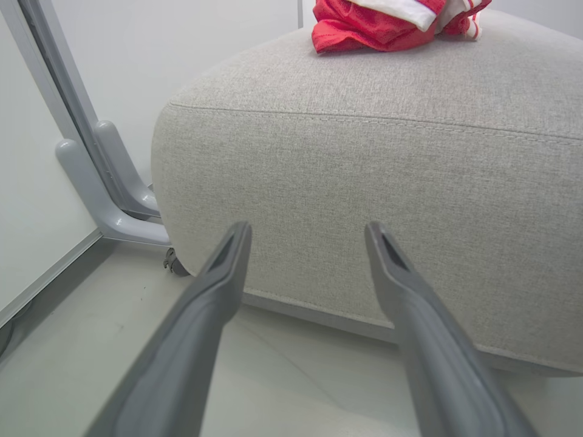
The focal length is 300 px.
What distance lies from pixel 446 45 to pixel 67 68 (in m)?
0.542

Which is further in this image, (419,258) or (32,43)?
(32,43)

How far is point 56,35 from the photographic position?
44.1 cm

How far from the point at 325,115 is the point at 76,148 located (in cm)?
46.0

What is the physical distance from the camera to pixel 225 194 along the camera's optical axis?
29.1 cm

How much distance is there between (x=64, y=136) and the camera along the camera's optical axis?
1.590ft

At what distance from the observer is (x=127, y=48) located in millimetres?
559

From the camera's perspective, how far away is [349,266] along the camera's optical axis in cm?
28.0

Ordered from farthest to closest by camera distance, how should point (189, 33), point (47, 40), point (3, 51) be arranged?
1. point (189, 33)
2. point (47, 40)
3. point (3, 51)

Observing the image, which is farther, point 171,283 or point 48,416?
point 171,283

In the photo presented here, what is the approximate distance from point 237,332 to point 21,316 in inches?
14.92

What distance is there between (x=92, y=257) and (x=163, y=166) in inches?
16.75

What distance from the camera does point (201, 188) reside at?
0.986ft

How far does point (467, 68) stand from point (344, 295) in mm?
240

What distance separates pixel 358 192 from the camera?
23.7 centimetres

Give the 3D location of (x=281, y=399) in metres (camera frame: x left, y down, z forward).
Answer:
(0.012, 0.234, 0.389)

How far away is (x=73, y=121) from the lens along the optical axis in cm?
50.5

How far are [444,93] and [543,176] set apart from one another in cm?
9.3

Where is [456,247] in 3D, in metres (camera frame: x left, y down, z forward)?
(-0.132, 0.023, 0.227)

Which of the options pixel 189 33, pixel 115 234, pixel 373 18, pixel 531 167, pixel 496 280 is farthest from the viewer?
pixel 189 33

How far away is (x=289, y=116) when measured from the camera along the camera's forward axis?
9.83 inches

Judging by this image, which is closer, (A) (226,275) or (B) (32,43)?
(A) (226,275)

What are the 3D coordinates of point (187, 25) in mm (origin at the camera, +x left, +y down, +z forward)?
(242, -454, 691)
